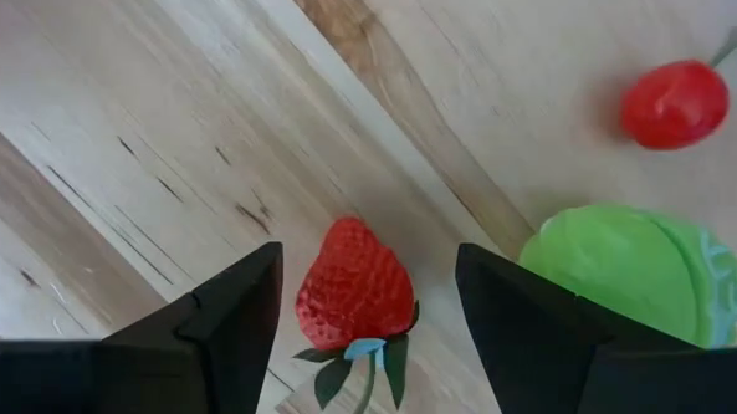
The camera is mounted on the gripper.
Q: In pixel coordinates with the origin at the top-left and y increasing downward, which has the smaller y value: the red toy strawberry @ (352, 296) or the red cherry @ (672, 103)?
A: the red cherry
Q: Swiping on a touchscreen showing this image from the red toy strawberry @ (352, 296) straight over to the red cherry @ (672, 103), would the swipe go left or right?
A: right
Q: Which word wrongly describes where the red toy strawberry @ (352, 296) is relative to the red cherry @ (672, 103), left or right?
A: right
